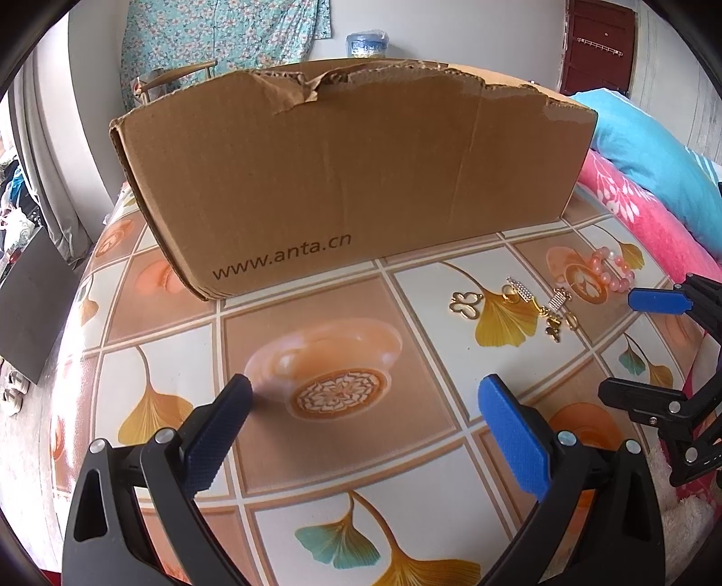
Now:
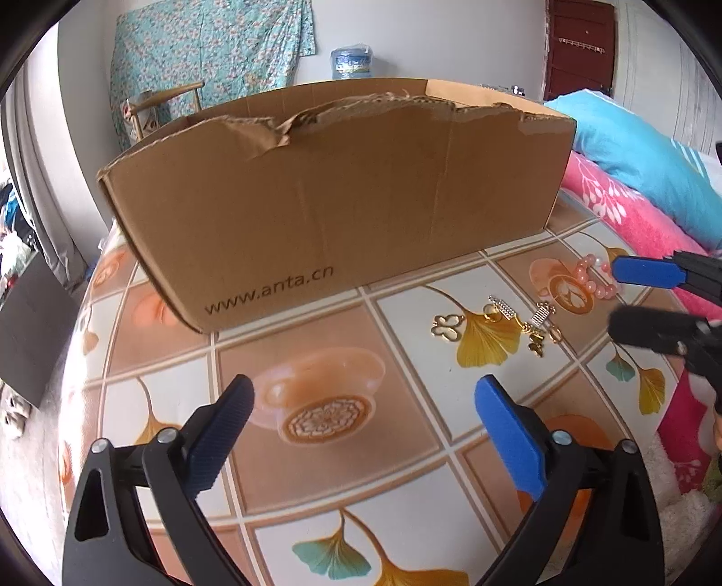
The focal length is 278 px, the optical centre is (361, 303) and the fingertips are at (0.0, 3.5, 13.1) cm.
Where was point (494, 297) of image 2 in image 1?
[512, 278]
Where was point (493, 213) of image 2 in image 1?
[513, 196]
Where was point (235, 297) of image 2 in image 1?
[246, 261]
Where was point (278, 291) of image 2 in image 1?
[292, 258]
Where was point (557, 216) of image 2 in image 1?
[573, 208]
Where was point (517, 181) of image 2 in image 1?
[538, 166]
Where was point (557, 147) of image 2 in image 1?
[578, 137]
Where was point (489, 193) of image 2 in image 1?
[511, 175]
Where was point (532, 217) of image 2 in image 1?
[549, 205]
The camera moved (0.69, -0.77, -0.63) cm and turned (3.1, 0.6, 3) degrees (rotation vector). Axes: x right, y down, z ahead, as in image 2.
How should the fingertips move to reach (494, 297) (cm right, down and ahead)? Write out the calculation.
In image 1: (512, 278)
Lens distortion: too large to triangulate
Depth: about 16.2 cm
Right of the camera: about 8.4 cm
Down from the camera: about -0.4 cm
From the fingertips = (right, down, depth) - fingertips = (8.4, -0.4, 16.2) - (0.0, 3.5, 13.1) = (8.4, -3.9, 3.1) cm
Between the fingers? no
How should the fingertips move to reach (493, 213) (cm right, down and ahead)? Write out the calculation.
In image 1: (513, 196)
Lens distortion: too large to triangulate
Depth: about 16.7 cm
Right of the camera: about 9.0 cm
Down from the camera: about -6.1 cm
From the fingertips = (right, down, depth) - fingertips = (9.0, -6.1, 16.7) - (0.0, 3.5, 13.1) = (9.0, -9.6, 3.6) cm
Between the fingers? no
